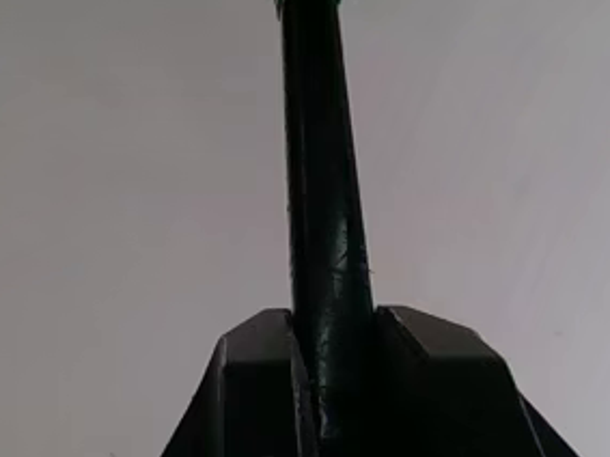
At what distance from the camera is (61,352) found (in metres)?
0.186

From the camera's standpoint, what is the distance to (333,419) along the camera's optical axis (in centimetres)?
8.7

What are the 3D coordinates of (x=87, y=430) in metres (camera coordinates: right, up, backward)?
(-0.047, -0.044, -0.179)

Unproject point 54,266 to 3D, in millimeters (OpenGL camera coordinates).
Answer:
(-60, -9, -199)

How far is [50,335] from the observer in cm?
18.7

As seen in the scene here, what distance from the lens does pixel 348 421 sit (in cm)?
8.7

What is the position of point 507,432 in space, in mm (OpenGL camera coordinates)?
(16, -17, -70)

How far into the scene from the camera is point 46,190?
21.0 centimetres

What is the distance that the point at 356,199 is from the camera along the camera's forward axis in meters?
0.105

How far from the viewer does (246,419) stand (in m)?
0.068

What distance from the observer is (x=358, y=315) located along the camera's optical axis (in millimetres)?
95

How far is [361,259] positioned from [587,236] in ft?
0.852

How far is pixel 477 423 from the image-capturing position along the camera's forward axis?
70mm
